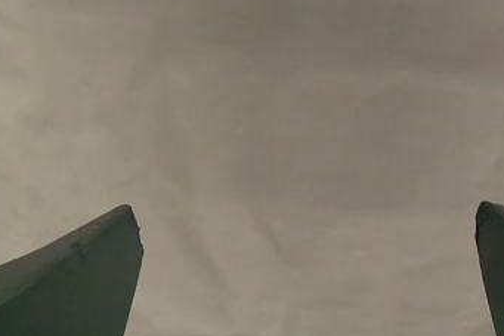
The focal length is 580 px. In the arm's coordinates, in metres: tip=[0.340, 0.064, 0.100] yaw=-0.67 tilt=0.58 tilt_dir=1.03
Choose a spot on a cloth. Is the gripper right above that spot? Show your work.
Cloth: pixel (285, 54)
Where the gripper would land: (330, 129)
Error right in the picture: about -0.018 m
Error up in the picture: about 0.031 m
Picture right, in the arm's axes = (cos(yaw), sin(yaw)) = (cos(-0.67), sin(-0.67)) = (0.784, -0.621)
Picture up, in the arm's axes = (-sin(yaw), cos(yaw)) = (0.621, 0.784)
Move = error right * picture right + error up * picture up = -0.018 * (0.784, -0.621) + 0.031 * (0.621, 0.784) = (0.005, 0.035) m
New position = tip + move = (0.340, 0.064) + (0.005, 0.035) = (0.345, 0.099) m
Distance to move = sqrt(0.005^2 + 0.035^2) = 0.035 m
Lined up (within 0.02 m)? 0.035 >= 0.02, so no
